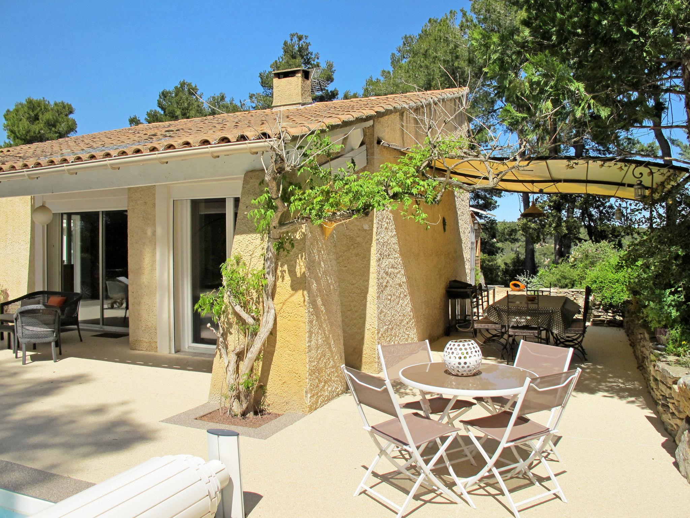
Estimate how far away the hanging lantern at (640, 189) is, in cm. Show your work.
Opposite edges: (638, 179), (640, 200)
Physical size ≈ 37.1 cm
Size in pixels = √((640 - 638)² + (200 - 179)²) = 21 px
Focal length ≈ 500 px
Distance = focal length · physical size / size in pixels = 500 · 37.1 / 21 = 883.3 cm
